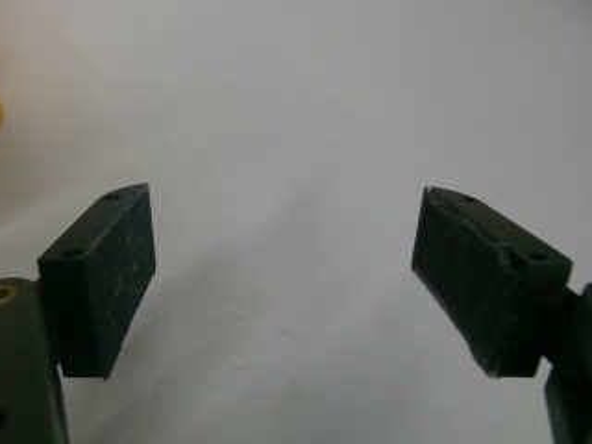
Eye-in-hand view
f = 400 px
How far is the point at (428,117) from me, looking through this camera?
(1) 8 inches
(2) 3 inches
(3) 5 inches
(1)
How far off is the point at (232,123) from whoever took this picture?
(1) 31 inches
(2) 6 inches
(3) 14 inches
(2)
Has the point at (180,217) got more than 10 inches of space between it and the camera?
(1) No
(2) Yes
(1)
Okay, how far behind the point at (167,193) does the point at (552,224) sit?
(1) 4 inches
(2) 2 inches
(2)
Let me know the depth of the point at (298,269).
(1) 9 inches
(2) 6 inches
(2)
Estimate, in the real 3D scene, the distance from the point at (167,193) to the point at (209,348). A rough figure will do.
2 inches.
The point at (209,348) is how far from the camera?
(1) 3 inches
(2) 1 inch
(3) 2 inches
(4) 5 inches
(4)
